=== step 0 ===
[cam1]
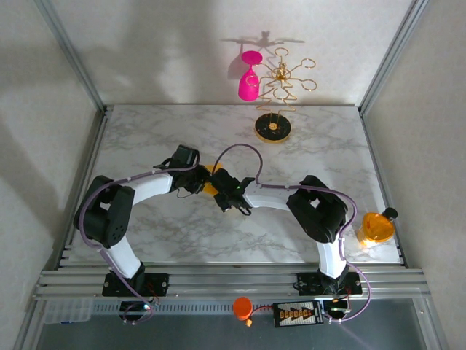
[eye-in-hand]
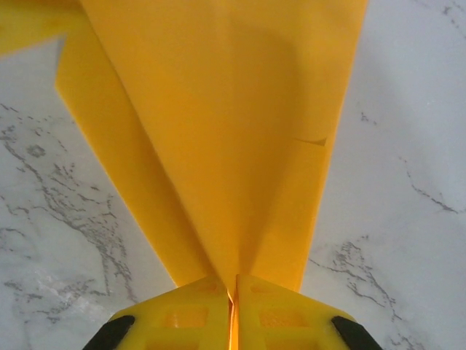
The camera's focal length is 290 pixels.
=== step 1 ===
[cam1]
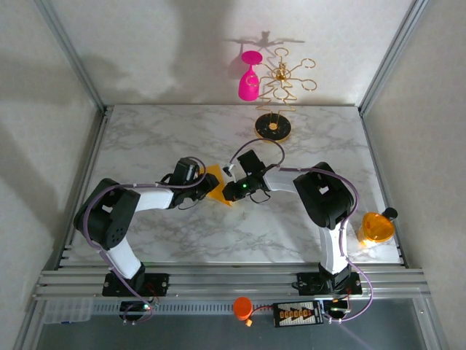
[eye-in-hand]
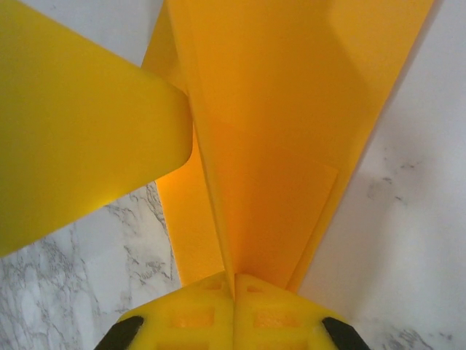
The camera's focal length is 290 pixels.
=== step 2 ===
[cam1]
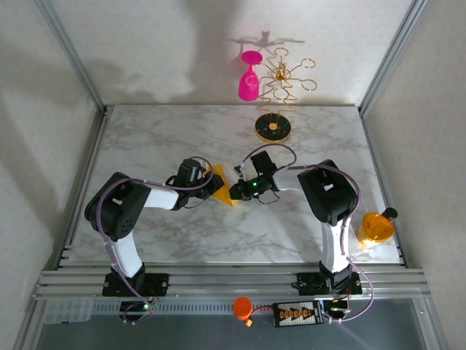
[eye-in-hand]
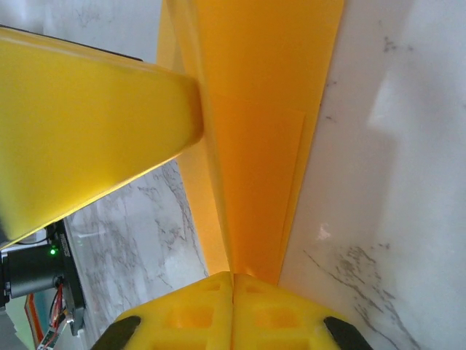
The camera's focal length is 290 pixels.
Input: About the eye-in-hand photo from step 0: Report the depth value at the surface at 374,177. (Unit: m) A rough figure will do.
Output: 0.10 metres
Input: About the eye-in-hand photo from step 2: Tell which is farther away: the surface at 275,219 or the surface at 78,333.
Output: the surface at 78,333
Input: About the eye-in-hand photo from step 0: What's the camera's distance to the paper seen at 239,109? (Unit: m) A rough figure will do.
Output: 0.10 metres
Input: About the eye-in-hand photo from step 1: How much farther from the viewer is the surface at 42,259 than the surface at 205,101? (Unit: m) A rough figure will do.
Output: 0.08 metres
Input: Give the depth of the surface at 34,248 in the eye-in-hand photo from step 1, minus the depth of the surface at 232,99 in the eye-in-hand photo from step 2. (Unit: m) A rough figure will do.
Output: 0.11 metres
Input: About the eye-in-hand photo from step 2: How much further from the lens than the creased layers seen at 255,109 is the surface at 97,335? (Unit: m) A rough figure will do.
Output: 0.22 metres
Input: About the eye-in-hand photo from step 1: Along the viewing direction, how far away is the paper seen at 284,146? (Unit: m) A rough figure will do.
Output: 0.09 metres
